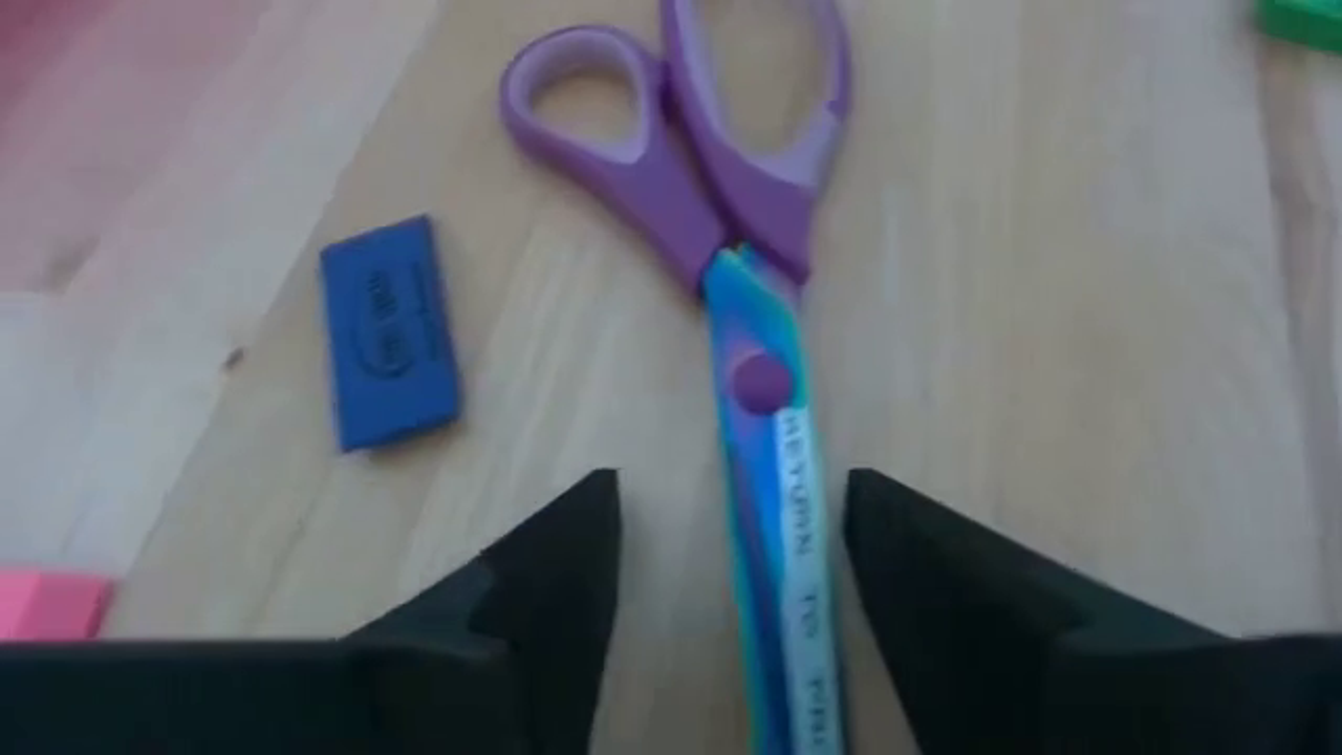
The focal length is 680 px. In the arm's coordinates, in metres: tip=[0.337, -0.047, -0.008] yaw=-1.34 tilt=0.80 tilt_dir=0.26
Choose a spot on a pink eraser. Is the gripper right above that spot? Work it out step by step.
Pink eraser: at (53, 605)
Spot straight below the gripper: (739, 501)
Error right in the image ≈ -0.112 m
Error up in the image ≈ -0.015 m
Image right, in the arm's axes = (cos(yaw), sin(yaw)) = (cos(-1.34), sin(-1.34)) = (0.229, -0.973)
Image up, in the arm's axes = (-sin(yaw), cos(yaw)) = (0.973, 0.229)
Move = error right × image right + error up × image up = -0.112 × (0.229, -0.973) + (-0.015) × (0.973, 0.229) = (-0.040, 0.106) m
Target = tip + move = (0.337, -0.047) + (-0.040, 0.106) = (0.297, 0.059) m
Distance to move = √((-0.040)² + 0.106²) = 0.113 m
Lined up (within 0.02 m)? 0.113 ≥ 0.02, so no
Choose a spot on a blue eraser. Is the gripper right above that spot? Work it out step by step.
Blue eraser: at (393, 359)
Spot straight below the gripper: (739, 501)
Error right in the image ≈ -0.061 m
Error up in the image ≈ 0.027 m
Image right, in the arm's axes = (cos(yaw), sin(yaw)) = (cos(-1.34), sin(-1.34)) = (0.229, -0.973)
Image up, in the arm's axes = (-sin(yaw), cos(yaw)) = (0.973, 0.229)
Move = error right × image right + error up × image up = -0.061 × (0.229, -0.973) + 0.027 × (0.973, 0.229) = (0.012, 0.066) m
Target = tip + move = (0.337, -0.047) + (0.012, 0.066) = (0.349, 0.019) m
Distance to move = √(0.012² + 0.066²) = 0.067 m
Lined up (within 0.02 m)? 0.067 ≥ 0.02, so no
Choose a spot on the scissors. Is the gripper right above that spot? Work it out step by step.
Scissors: at (728, 231)
Spot straight below the gripper: (739, 501)
Error right in the image ≈ 0.000 m
Error up in the image ≈ 0.049 m
Image right, in the arm's axes = (cos(yaw), sin(yaw)) = (cos(-1.34), sin(-1.34)) = (0.229, -0.973)
Image up, in the arm's axes = (-sin(yaw), cos(yaw)) = (0.973, 0.229)
Move = error right × image right + error up × image up = 0.000 × (0.229, -0.973) + 0.049 × (0.973, 0.229) = (0.048, 0.011) m
Target = tip + move = (0.337, -0.047) + (0.048, 0.011) = (0.385, -0.036) m
Distance to move = √(0.048² + 0.011²) = 0.049 m
Lined up (within 0.02 m)? 0.049 ≥ 0.02, so no
